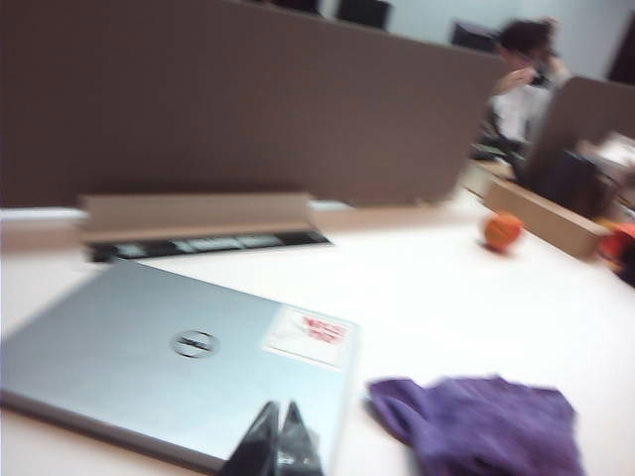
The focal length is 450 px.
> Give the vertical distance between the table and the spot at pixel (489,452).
Its height is 5.1 centimeters.
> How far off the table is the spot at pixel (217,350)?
It's 2.2 centimeters up.
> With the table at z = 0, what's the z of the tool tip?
The tips are 26.5 centimeters up.
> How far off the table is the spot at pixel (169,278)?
Its height is 2.2 centimeters.
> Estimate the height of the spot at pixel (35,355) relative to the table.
It's 2.3 centimeters up.
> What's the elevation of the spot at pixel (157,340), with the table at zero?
Its height is 2.2 centimeters.
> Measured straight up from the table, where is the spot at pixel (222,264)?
It's 0.0 centimeters up.
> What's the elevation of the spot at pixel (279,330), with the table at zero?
Its height is 2.1 centimeters.
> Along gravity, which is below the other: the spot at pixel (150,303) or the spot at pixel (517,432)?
It's the spot at pixel (150,303).
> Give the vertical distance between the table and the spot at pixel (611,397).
Its height is 0.0 centimeters.
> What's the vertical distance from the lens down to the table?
It's 34.1 centimeters up.
